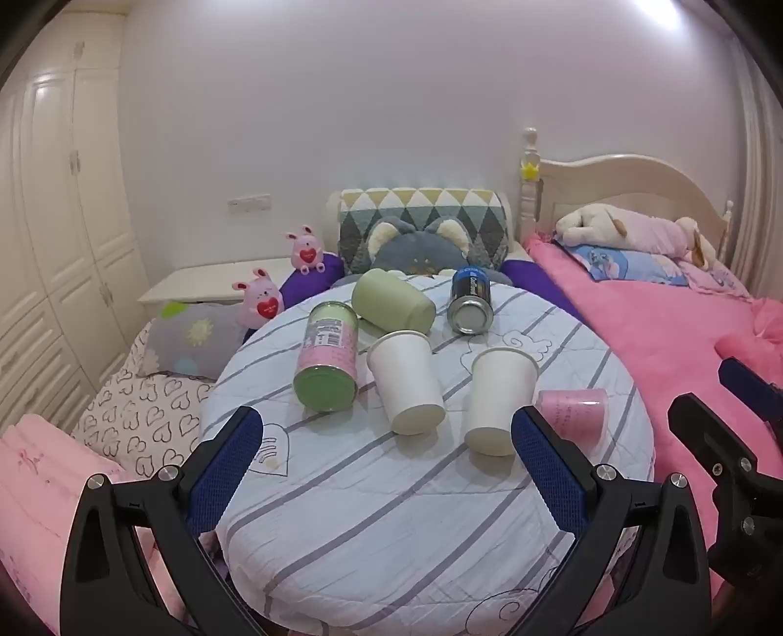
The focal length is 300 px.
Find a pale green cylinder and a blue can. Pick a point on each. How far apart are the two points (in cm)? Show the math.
Pale green cylinder: pixel (387, 301), depth: about 40.2 cm
Blue can: pixel (469, 314), depth: about 39.6 cm
Gap across the image: about 11.1 cm
Depth gap = 40.2 - 39.6 = 0.6 cm
Distance = sqrt(gap across the image^2 + depth gap^2) = sqrt(11.1^2 + 0.6^2) = 11.1 cm
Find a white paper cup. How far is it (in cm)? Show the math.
Location: (398, 358)
Edges: (393, 332), (418, 433)
Apparent size = sqrt((418 - 393)^2 + (433 - 332)^2) = 104 px
Physical size: about 10.5 cm
Distance from the camera = focal length * physical size / apparent size = 300 * 10.5 / 104 = 30.3 cm
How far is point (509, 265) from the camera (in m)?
1.001
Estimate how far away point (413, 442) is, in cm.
27.0
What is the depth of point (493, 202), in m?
1.091
